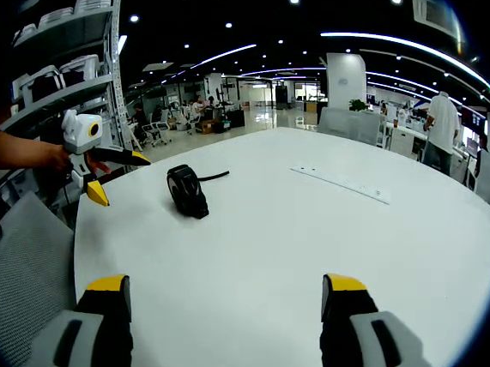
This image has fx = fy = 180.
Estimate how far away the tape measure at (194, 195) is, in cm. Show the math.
Physical size ≈ 7.7 cm
Edge pixels: (192, 215), (197, 175)
Size in the image = sqrt((197 - 192)^2 + (215 - 175)^2) = 40 px
Depth = focal length * physical size / size in the image = 180 * 7.7 / 40 = 34.6 cm
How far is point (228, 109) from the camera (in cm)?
496.3
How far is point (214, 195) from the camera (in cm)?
40.8
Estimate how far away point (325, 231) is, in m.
0.269
